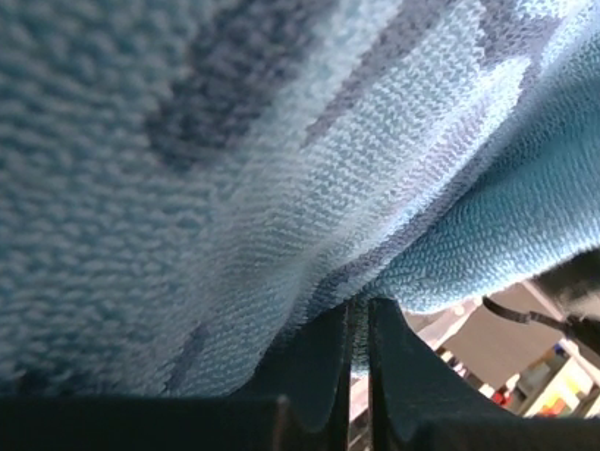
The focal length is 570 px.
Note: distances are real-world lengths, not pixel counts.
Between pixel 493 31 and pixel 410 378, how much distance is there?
1.97 inches

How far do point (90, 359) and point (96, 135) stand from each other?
0.091 feet

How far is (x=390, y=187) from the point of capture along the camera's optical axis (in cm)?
9.5

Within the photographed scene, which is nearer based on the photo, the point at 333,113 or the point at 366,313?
the point at 333,113

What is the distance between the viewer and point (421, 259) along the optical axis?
0.13 metres

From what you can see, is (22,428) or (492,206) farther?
(492,206)

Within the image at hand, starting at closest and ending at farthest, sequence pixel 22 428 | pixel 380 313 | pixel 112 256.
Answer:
pixel 22 428 → pixel 112 256 → pixel 380 313

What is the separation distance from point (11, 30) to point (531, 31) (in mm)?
70

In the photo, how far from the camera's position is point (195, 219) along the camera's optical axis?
0.06 meters

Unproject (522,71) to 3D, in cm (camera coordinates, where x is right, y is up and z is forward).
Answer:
(3.8, 2.6, 9.3)

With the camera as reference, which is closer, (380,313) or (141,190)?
(141,190)

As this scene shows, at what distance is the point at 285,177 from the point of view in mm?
71

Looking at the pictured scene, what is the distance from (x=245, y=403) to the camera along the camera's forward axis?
0.04 meters

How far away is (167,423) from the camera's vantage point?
0.03m

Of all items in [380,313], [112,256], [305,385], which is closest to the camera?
[112,256]

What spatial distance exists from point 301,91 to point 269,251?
0.03m

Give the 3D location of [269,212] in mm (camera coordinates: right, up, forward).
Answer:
(-4, 2, 74)

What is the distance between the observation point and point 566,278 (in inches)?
17.52

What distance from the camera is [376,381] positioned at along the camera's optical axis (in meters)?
0.08

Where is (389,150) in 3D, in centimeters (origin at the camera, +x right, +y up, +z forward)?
(1.3, 1.1, 8.4)

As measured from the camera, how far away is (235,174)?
62 millimetres

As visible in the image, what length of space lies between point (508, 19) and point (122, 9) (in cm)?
5.4
